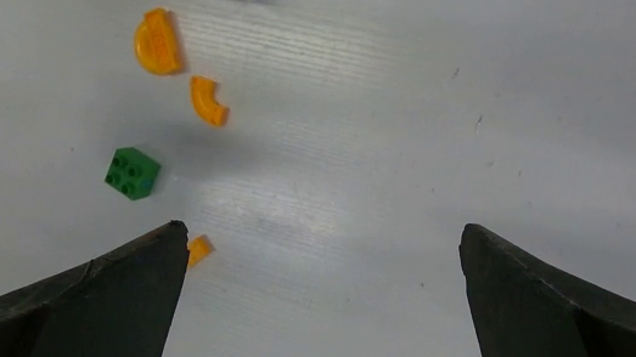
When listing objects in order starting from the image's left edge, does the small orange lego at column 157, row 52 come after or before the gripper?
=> before
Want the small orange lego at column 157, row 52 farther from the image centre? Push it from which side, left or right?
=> right
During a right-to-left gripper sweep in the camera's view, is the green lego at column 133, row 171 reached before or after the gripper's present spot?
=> after
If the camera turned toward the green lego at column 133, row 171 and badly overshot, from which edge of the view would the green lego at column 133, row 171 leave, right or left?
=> right
